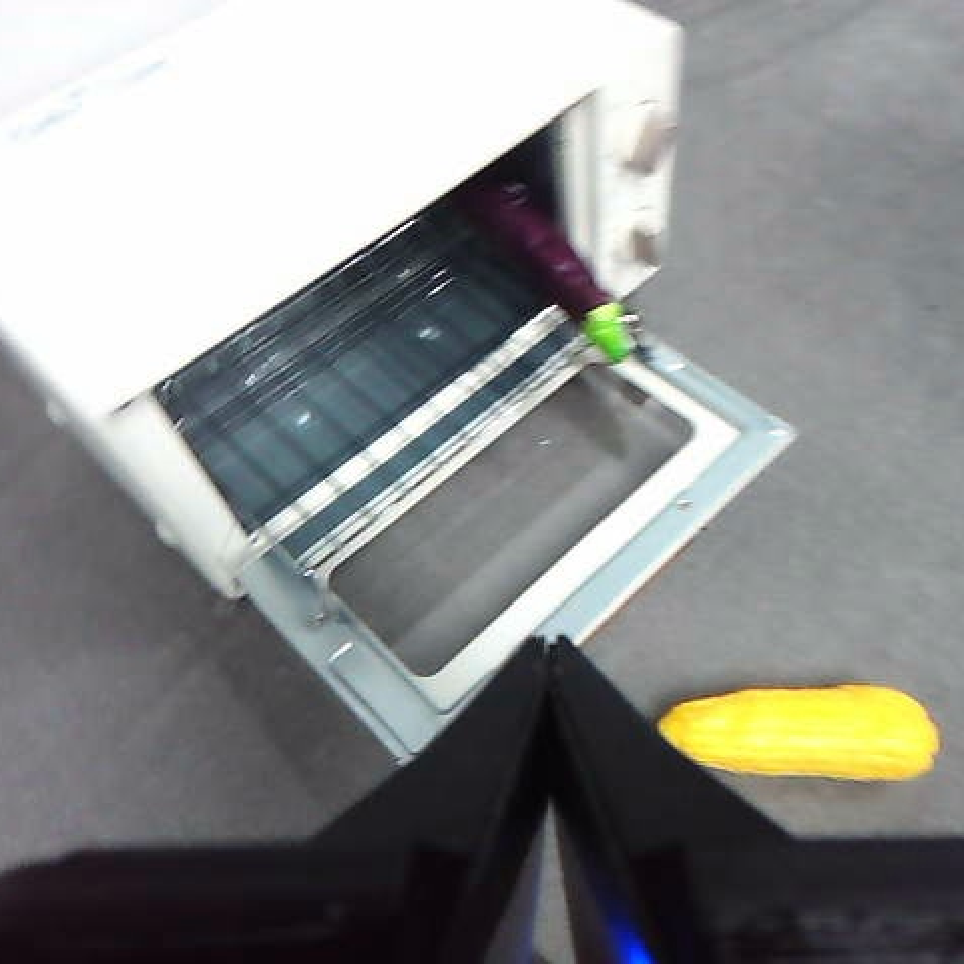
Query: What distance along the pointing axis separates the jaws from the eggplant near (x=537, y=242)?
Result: 43.1 centimeters
